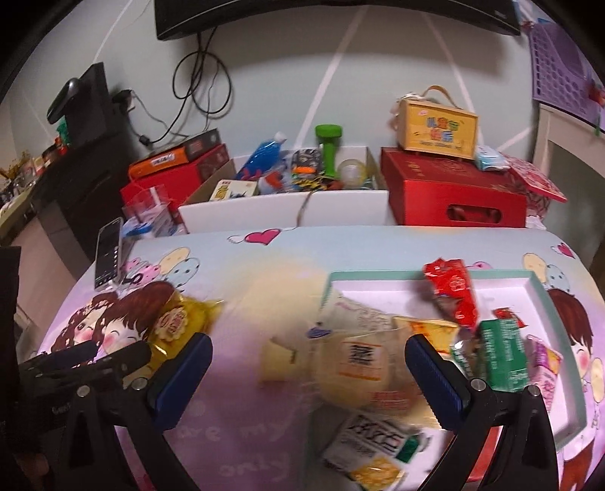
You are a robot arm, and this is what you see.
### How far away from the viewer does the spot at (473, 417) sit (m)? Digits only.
0.045

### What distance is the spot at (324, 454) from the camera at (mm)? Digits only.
125

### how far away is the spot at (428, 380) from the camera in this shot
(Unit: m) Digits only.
0.076

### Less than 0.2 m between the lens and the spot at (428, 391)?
yes

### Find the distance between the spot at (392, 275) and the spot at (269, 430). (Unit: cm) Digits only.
20.0

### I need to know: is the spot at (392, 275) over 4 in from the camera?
yes

